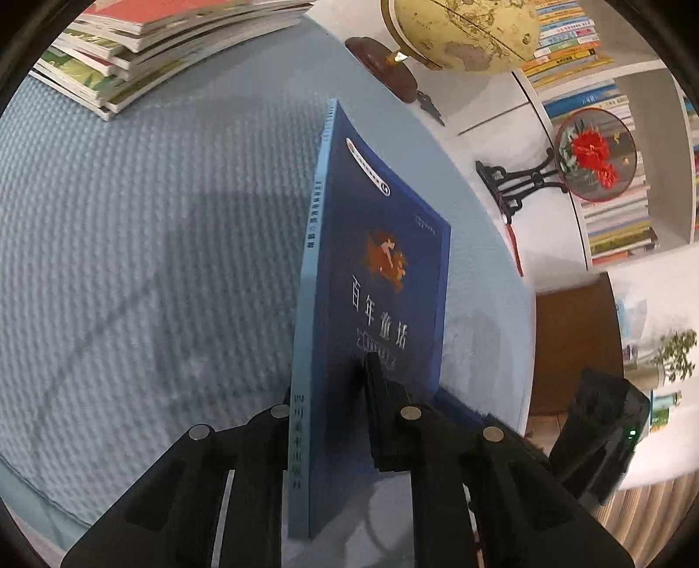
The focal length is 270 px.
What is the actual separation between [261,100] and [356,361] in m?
0.170

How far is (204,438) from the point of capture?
0.213ft

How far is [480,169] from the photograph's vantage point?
0.436 metres

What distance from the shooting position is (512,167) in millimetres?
431

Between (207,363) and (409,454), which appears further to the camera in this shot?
(207,363)

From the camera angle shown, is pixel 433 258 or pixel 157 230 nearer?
pixel 157 230

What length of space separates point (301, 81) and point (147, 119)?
0.415ft

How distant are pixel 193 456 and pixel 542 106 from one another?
598 mm

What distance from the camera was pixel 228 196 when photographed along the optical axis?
0.116 meters

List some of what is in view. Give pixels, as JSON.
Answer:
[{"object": "round embroidered fan", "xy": [594, 153]}, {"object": "globe", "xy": [462, 31]}]

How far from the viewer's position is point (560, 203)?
428 millimetres

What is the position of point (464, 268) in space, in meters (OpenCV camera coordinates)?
(0.126, -0.026, 0.271)

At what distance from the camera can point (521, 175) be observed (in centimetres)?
41.1

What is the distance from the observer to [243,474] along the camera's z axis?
55mm

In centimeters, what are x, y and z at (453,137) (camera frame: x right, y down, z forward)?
(19.2, -27.8, 39.9)

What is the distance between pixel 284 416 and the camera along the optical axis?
3.18 inches

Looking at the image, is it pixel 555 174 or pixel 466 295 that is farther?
pixel 555 174

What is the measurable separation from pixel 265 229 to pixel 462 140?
1.588ft
